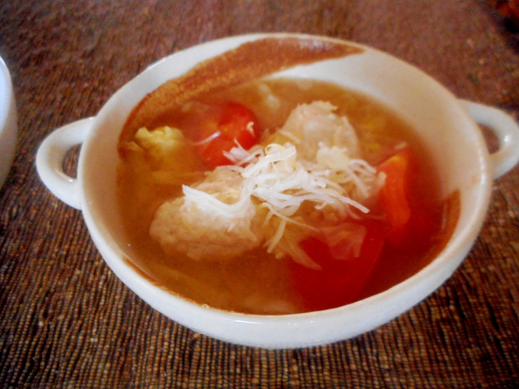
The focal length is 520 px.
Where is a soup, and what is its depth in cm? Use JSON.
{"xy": [281, 197], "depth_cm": 18.8}
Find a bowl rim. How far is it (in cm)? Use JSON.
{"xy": [298, 319], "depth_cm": 13.9}
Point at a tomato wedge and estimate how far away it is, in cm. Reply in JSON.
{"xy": [396, 194], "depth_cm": 19.7}
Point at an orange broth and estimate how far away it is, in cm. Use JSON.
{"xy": [258, 265], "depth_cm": 18.1}
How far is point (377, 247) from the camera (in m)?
0.182
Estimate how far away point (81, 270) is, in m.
0.200
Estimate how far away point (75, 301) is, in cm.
19.1
